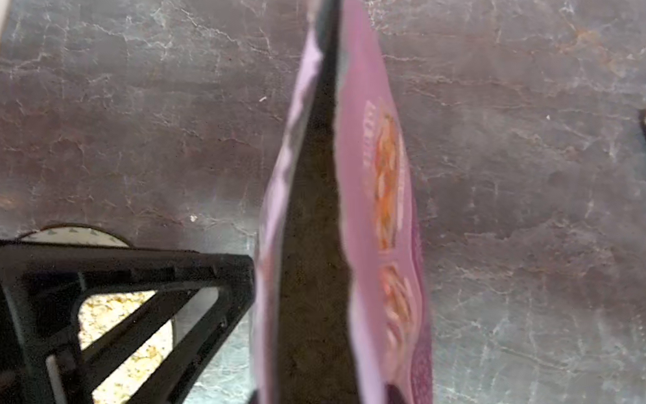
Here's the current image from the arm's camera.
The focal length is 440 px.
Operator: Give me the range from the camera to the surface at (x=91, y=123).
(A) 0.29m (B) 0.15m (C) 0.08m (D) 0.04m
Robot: A
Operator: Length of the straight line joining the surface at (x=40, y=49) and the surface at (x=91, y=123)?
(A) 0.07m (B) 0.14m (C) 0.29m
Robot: A
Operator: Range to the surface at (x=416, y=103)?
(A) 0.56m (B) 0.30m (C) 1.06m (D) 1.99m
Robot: B
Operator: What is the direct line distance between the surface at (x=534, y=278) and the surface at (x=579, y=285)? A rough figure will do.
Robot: 0.03m.
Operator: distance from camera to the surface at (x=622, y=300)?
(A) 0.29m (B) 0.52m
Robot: A
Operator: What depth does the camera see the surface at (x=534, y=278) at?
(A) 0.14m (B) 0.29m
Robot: B
